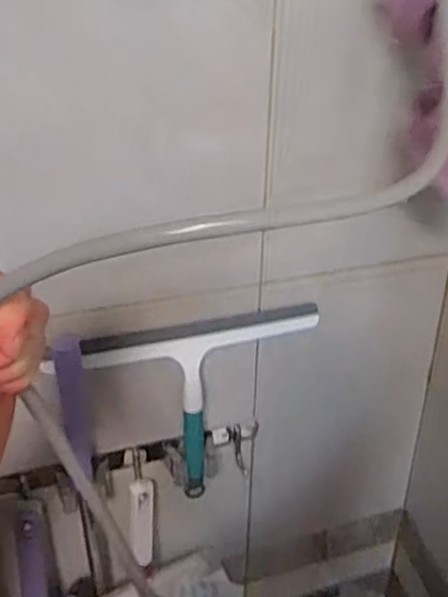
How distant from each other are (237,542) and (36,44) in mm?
613

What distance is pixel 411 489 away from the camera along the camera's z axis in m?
0.864

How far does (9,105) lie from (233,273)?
0.838ft

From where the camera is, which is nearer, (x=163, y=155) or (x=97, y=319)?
(x=163, y=155)

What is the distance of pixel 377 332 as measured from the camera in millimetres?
698

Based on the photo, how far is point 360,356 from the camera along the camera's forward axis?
712 millimetres

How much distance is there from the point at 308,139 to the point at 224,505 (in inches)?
17.65

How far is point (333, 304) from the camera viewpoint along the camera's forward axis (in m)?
0.659

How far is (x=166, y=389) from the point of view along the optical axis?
2.218 ft

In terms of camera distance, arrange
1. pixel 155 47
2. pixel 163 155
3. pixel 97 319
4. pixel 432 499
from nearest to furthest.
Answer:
pixel 155 47 < pixel 163 155 < pixel 97 319 < pixel 432 499

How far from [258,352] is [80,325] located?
0.192 metres

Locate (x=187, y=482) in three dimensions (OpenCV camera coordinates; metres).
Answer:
(-0.036, 0.181, 0.700)

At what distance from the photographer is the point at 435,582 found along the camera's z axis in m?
0.855

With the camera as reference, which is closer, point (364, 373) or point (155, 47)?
point (155, 47)

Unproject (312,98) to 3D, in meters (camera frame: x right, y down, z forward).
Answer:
(0.075, -0.172, 0.515)

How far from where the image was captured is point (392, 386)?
29.68 inches

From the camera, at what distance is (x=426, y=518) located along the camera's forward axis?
0.841 meters

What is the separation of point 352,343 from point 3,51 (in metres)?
0.457

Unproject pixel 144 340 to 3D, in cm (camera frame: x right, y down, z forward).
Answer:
(-7.3, 3.4, 60.5)

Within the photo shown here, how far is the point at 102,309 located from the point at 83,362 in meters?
0.048

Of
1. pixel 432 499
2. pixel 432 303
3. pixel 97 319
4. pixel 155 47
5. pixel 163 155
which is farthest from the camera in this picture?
pixel 432 499

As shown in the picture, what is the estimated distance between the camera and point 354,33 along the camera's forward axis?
19.13 inches

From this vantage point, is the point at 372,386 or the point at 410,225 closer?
the point at 410,225
